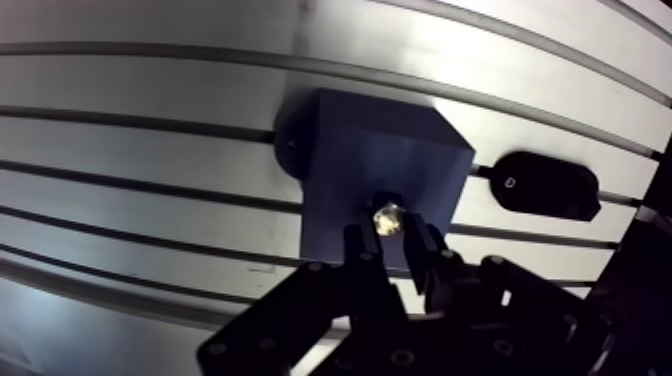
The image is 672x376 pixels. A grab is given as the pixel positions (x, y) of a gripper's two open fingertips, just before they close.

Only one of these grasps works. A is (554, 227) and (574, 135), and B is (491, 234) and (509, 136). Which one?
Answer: A

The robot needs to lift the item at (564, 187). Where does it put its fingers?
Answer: [[525, 232], [584, 137]]

